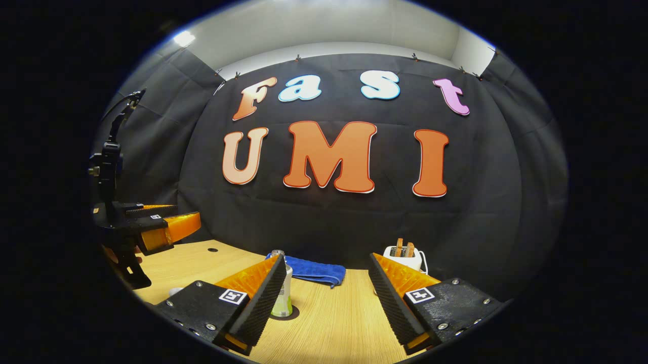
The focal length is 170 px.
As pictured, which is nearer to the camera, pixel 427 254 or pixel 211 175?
pixel 427 254

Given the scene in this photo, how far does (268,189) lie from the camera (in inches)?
23.85

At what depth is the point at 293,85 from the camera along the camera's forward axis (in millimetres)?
655

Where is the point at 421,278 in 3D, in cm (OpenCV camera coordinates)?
(6.8, 7.3, 8.2)

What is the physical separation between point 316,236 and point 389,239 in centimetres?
26.6

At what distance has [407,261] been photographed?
0.34m

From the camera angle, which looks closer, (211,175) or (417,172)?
(417,172)

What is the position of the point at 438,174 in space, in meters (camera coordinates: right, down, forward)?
(0.406, -0.048, 0.482)

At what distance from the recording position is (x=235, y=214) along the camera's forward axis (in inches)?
24.93

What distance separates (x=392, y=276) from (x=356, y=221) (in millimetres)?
452

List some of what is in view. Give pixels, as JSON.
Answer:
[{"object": "coaster", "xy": [293, 315]}]

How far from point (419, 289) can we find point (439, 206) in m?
0.55

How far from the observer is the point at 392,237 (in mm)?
512

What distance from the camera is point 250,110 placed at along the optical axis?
2.237 ft

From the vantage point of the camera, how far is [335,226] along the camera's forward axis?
55.1 centimetres

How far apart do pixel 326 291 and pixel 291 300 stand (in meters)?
0.12

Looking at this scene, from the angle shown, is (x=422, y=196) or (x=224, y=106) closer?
(x=422, y=196)

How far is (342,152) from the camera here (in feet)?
1.80
